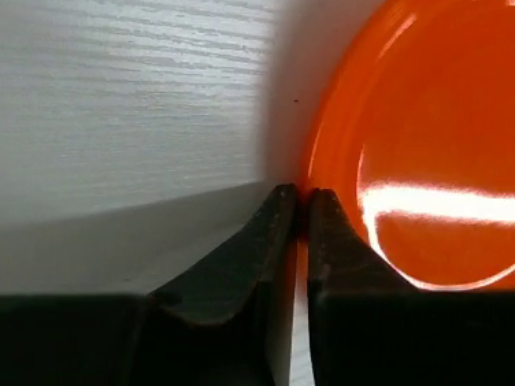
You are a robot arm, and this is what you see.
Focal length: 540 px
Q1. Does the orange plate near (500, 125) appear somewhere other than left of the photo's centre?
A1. yes

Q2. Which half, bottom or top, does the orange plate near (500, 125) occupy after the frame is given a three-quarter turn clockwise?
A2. top

